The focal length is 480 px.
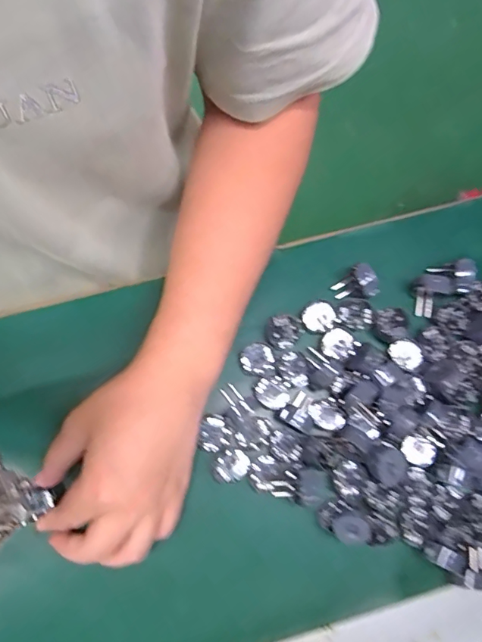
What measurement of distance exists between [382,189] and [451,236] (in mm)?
1206

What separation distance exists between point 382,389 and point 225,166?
0.200m

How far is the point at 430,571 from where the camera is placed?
351mm

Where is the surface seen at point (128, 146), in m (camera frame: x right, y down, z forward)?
(-0.068, -0.105, 0.296)

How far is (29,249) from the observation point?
321 millimetres

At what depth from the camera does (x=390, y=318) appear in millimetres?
384

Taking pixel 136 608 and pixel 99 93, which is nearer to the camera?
pixel 99 93

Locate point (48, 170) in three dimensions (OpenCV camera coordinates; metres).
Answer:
(-0.109, -0.085, 0.277)

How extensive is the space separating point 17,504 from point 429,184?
142.7cm

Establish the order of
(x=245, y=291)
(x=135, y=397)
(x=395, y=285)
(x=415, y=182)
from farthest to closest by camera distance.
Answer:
(x=415, y=182)
(x=395, y=285)
(x=245, y=291)
(x=135, y=397)

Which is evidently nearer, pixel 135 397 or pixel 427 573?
pixel 135 397

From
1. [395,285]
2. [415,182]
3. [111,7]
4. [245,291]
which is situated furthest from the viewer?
[415,182]

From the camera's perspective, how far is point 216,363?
0.335 meters

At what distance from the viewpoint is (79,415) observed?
1.044ft

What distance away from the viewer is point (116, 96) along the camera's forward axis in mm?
256

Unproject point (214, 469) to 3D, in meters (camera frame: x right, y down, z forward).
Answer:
(-0.021, 0.114, 0.357)

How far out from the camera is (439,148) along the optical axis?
141.4 centimetres

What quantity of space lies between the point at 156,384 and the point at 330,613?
0.704ft

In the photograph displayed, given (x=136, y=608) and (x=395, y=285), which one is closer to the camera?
(x=136, y=608)

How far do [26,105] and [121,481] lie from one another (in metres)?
0.212

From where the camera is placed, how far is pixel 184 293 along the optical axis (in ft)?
1.083

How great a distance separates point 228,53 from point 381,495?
0.320 m

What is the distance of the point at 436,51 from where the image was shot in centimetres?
141.7
